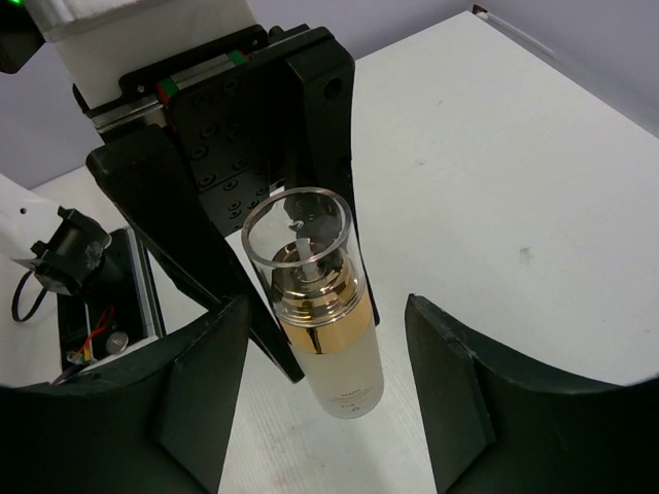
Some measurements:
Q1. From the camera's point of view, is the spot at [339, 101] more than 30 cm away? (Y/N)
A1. N

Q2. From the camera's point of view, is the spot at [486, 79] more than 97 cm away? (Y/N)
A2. N

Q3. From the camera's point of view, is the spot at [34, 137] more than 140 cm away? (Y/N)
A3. N

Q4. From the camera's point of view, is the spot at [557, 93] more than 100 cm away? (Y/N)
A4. N

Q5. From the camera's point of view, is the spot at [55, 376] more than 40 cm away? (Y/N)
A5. Y

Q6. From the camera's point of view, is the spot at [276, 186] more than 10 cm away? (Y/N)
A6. Y

